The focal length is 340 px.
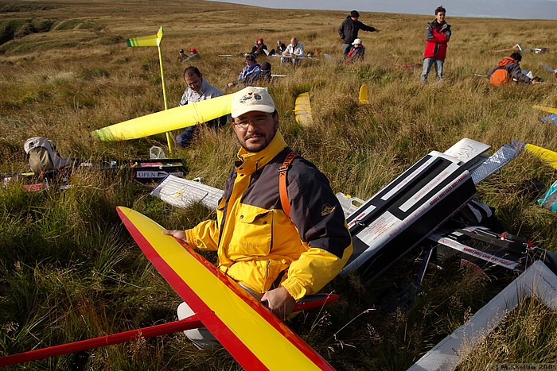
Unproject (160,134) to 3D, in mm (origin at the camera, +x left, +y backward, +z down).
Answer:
(2144, -6199, -924)

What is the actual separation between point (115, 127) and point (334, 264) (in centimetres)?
521

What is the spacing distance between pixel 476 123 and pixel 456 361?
4490 mm

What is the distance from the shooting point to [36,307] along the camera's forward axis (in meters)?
2.21

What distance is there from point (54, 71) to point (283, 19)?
62463mm

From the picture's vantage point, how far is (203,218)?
11.2 ft

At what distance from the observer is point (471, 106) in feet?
19.6

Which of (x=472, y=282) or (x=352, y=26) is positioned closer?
(x=472, y=282)

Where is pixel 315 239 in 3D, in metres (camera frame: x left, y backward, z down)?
(-0.19, -1.74, 0.27)

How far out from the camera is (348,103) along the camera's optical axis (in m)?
6.12

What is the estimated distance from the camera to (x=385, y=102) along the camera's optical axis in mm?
6492

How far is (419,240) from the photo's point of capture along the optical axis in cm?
251

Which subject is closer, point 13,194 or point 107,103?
point 13,194

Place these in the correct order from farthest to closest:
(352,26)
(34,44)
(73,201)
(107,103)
(34,44) > (352,26) > (107,103) > (73,201)

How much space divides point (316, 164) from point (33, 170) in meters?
3.28

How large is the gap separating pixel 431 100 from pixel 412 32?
20.5 metres

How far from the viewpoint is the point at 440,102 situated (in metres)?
6.38

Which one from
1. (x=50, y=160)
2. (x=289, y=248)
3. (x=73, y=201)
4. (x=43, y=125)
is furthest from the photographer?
(x=43, y=125)

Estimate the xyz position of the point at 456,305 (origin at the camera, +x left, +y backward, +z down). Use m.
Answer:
(-1.15, -2.21, 0.78)

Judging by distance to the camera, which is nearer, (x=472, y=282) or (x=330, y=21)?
(x=472, y=282)

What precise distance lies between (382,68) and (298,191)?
891 centimetres

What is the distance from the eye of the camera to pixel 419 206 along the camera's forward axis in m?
2.51

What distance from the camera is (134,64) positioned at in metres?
14.9
